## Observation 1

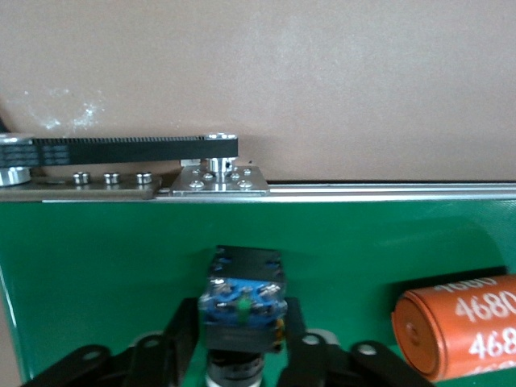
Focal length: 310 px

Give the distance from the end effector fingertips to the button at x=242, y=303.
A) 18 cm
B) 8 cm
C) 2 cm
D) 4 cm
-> D)
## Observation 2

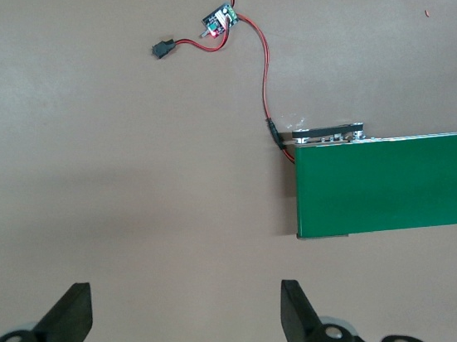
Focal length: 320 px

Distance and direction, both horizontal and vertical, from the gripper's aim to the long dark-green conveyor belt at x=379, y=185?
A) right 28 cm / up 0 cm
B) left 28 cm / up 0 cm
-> A)
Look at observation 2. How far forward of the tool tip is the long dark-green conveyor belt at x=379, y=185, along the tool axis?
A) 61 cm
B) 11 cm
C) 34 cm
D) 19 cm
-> C)
